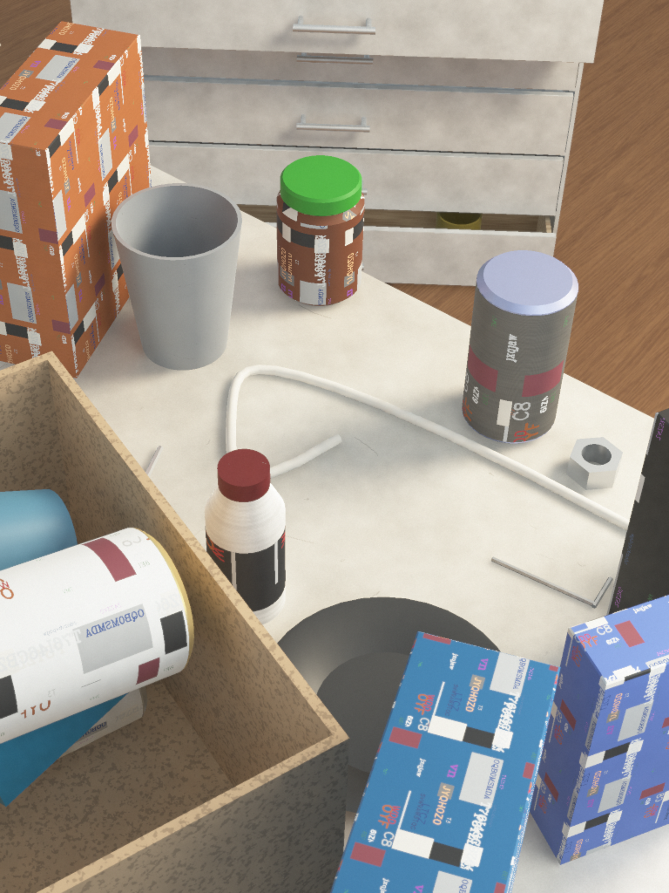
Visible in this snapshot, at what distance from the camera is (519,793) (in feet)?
1.824

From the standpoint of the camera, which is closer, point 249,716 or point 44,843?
point 249,716

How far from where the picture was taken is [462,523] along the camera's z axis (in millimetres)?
954

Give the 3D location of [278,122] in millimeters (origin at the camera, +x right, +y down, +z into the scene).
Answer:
(-91, -524, 2358)

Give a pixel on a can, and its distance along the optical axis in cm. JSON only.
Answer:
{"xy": [518, 345], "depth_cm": 94.1}

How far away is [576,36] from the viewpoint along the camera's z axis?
209.8 centimetres

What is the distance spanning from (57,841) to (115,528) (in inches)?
6.72

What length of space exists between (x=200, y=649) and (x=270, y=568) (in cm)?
11.0

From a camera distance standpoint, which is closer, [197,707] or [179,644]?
[179,644]

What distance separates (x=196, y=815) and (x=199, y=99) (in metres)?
1.876

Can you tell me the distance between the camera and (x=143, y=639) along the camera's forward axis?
0.667 metres

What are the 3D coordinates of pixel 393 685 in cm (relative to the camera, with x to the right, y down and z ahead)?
(3.4, 14.0, 85.5)

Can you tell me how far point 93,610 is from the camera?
65.6 cm

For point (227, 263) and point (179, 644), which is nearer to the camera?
point (179, 644)

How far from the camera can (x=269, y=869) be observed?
66.6 cm

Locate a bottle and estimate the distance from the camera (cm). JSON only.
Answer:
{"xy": [248, 531], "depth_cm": 83.1}

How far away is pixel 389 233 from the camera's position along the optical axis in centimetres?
244.8

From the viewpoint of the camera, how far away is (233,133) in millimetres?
2375

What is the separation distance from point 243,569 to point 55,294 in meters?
0.265
